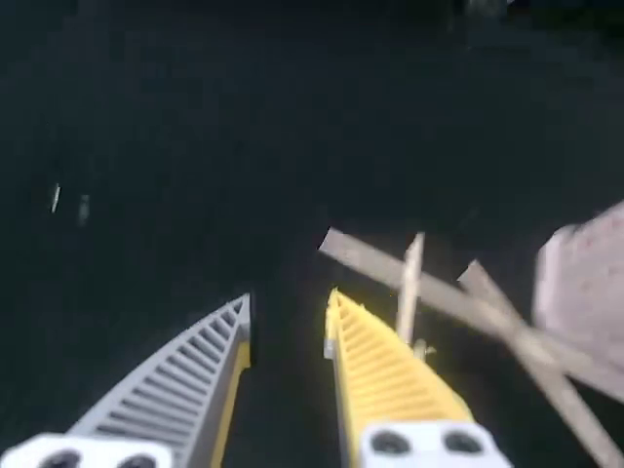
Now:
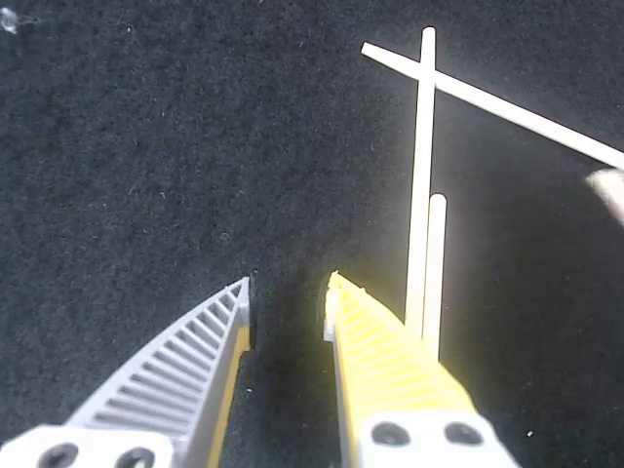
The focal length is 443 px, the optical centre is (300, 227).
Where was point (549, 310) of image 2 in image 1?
hidden
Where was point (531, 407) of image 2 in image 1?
out of view
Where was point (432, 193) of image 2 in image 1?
hidden
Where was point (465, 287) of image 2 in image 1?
hidden
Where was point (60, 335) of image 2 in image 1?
hidden
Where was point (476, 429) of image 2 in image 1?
on the gripper
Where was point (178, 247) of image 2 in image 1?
hidden
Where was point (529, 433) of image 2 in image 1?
out of view
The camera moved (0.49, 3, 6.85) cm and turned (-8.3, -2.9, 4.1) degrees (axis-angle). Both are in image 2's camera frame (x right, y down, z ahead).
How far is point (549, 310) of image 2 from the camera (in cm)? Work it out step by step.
Match in image 1: hidden, so can't triangulate
Estimated depth ≈ 15.3 cm
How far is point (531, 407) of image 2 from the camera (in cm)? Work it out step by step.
Match in image 1: out of view, so can't triangulate
Estimated depth ≈ 14.5 cm
